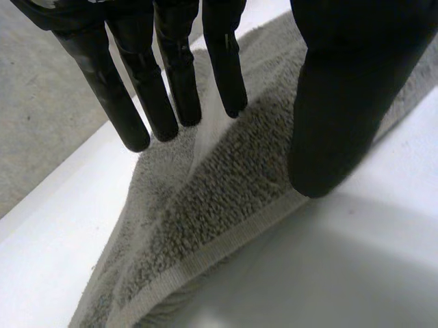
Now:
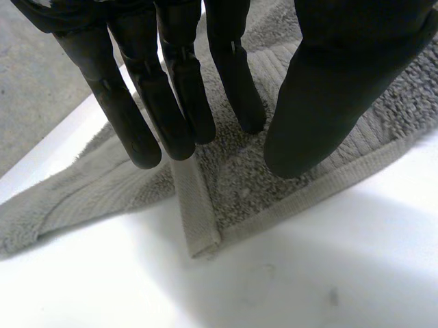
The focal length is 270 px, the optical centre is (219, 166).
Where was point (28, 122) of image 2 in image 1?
[50, 146]
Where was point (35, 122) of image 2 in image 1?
[57, 146]
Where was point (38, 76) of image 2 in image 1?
[62, 102]
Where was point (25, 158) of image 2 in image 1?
[45, 181]
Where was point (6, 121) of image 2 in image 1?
[30, 145]
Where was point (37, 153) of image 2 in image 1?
[55, 177]
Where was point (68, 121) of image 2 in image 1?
[86, 145]
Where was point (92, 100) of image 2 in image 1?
[110, 125]
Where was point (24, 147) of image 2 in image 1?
[46, 170]
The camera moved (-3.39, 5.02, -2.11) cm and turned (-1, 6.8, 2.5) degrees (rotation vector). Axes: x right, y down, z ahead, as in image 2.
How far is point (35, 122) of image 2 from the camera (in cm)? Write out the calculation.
Match in image 1: (57, 146)
Lens distortion: small
With the camera's turn undone = (57, 146) rotated by (1, -6.8, -2.5) degrees = (9, 148)
Shift in x = 9 - 35 = -26 px
Pixels from centre = 9 - 219 = -210 px
Depth = (focal length * move right - pixels from centre * move ahead) / shift = (270 * (-3.39) - (-210) * (-2.11)) / (-26) = (-915.3 - 443.1) / (-26) = -1358.4 / (-26) = 52.2 cm
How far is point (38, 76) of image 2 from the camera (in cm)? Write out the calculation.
Match in image 1: (62, 102)
Lens distortion: small
With the camera's turn undone = (62, 102) rotated by (1, -6.8, -2.5) degrees = (12, 100)
Shift in x = 12 - 38 = -26 px
Pixels from centre = 12 - 219 = -207 px
Depth = (focal length * move right - pixels from centre * move ahead) / shift = (270 * (-3.39) - (-207) * (-2.11)) / (-26) = (-915.3 - 436.77) / (-26) = -1352.07 / (-26) = 52.0 cm
